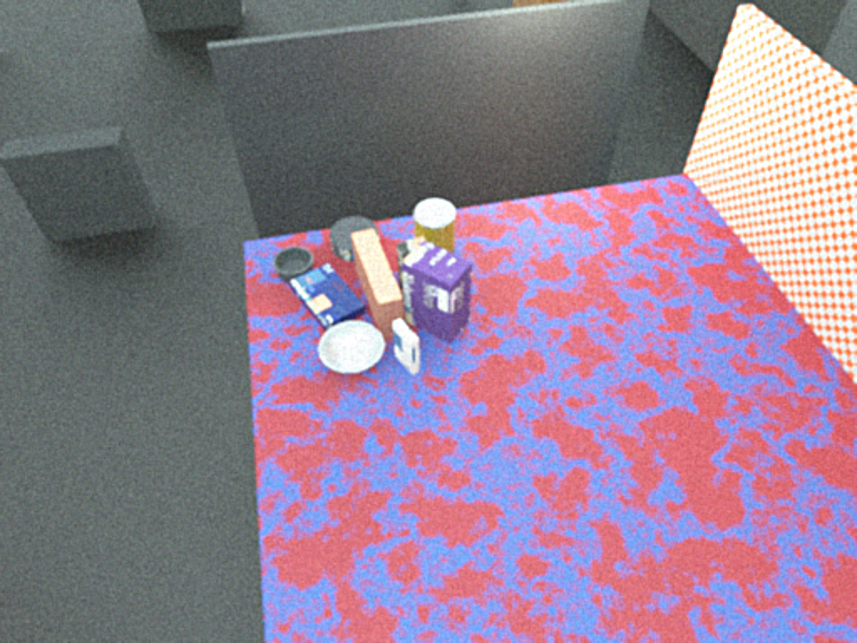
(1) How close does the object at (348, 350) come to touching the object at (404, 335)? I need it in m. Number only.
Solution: 0.016
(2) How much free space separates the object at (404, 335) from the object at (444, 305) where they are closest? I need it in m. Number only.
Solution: 0.052
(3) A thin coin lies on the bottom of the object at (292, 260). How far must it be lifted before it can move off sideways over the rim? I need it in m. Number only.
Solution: 0.025
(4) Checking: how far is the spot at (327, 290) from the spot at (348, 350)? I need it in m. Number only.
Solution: 0.120
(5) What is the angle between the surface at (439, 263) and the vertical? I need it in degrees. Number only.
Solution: 90
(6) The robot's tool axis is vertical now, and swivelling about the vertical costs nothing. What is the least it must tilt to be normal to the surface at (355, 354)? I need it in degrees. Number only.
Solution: 1
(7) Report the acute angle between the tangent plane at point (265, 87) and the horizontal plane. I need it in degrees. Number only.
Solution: 90
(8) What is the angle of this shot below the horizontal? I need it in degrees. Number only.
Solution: 49
